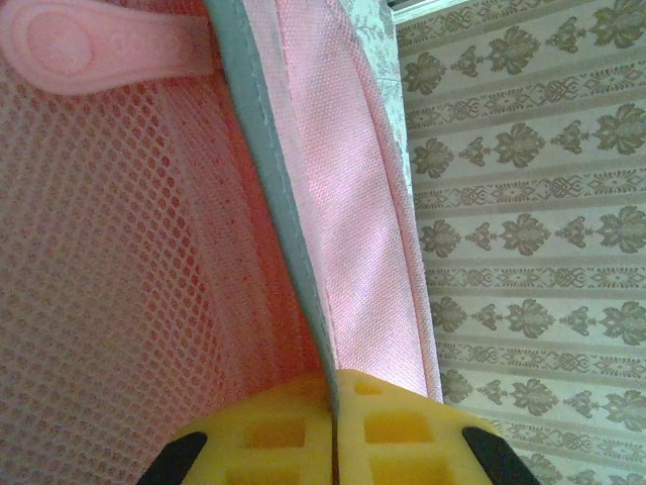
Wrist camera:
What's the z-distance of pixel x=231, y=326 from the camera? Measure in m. about 0.095 m
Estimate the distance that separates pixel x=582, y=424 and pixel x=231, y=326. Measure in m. about 0.754 m
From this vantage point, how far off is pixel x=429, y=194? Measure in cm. about 69.0 cm
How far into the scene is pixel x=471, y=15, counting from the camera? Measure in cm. about 60.7 cm
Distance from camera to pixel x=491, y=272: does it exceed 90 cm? no
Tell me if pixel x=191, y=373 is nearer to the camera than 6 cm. no
